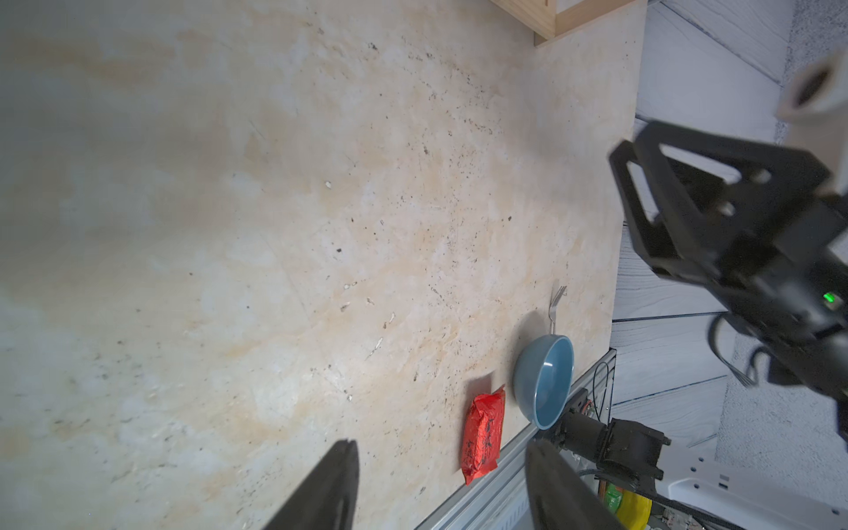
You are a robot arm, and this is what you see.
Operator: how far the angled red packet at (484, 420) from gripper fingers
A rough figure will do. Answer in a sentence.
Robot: The gap is 24 cm.
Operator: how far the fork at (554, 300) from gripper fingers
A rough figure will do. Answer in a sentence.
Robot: The gap is 39 cm.
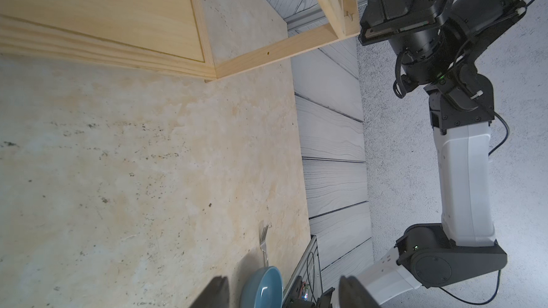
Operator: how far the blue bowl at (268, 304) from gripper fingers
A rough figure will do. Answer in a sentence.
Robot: The gap is 38 cm.
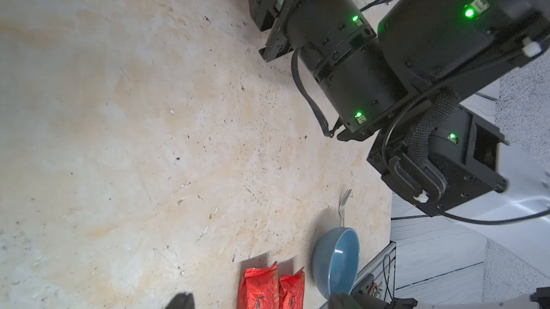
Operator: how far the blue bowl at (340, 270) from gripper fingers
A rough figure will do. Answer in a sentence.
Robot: The gap is 39 cm.
